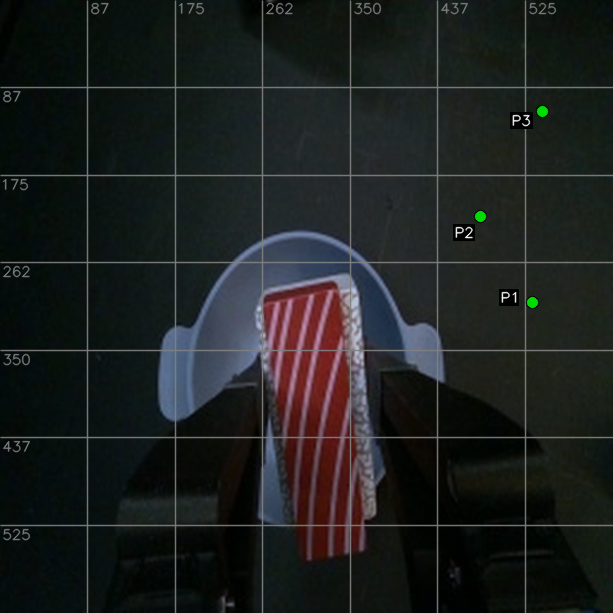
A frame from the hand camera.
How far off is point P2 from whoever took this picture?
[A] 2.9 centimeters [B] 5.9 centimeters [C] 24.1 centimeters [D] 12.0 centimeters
[C] 24.1 centimeters

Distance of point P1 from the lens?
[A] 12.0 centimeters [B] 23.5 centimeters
[B] 23.5 centimeters

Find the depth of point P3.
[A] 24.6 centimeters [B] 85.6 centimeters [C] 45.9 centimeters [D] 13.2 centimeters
[A] 24.6 centimeters

